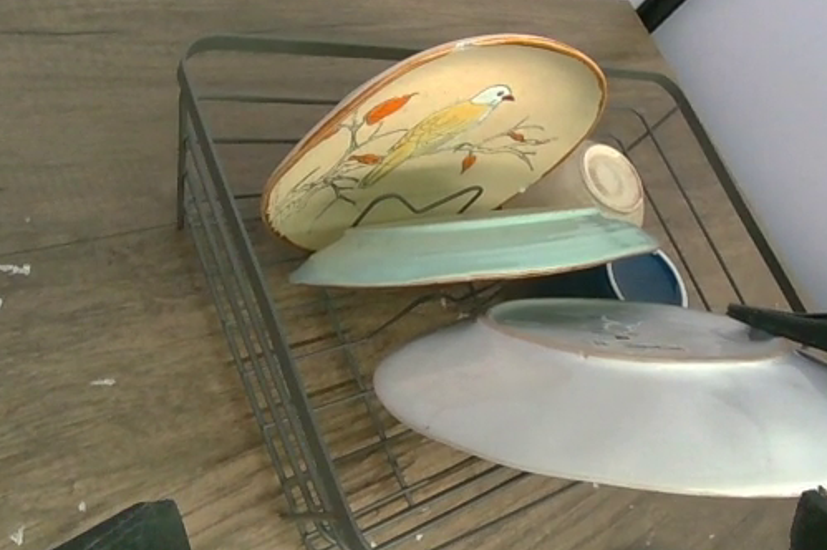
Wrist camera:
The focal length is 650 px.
Want the pale plate at (627,395) closer to the image centre? Push it from which side, right or left?

right

If a printed copy of the photo were rotated by 180 degrees once, where would the pale plate at (627,395) be, left or right?

left

